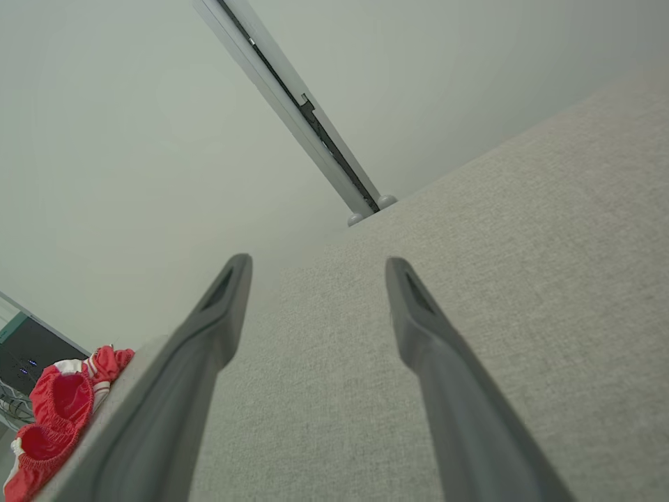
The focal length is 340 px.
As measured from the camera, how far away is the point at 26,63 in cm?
58.9

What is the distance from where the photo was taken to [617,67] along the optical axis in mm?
549

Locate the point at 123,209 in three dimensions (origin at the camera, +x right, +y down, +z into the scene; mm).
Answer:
(-480, -95, 753)

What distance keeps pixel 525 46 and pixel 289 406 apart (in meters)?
0.634

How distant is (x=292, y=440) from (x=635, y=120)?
13.87 inches

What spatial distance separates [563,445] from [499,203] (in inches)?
7.51

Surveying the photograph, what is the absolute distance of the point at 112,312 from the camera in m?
0.940

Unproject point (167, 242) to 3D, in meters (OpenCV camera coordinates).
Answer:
(-0.398, -0.020, 0.797)

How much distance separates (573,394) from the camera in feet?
0.517

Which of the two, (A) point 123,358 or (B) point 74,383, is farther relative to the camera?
(A) point 123,358

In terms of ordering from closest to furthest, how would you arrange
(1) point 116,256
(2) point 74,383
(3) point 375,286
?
(3) point 375,286
(2) point 74,383
(1) point 116,256

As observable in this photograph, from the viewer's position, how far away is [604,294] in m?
0.181

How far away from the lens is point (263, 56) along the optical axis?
0.589 m

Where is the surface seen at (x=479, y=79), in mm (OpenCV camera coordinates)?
(245, -292, 579)

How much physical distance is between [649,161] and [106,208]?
90.5 cm

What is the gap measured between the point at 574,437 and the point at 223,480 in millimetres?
224

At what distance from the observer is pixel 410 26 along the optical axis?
54.0 cm

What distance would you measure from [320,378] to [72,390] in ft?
1.561

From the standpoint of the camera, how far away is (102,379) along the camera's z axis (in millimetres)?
529

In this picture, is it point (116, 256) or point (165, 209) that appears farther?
point (116, 256)

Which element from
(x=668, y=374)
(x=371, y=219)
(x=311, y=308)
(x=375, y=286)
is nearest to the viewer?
(x=668, y=374)

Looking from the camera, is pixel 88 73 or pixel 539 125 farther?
pixel 88 73

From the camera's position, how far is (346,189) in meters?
0.711
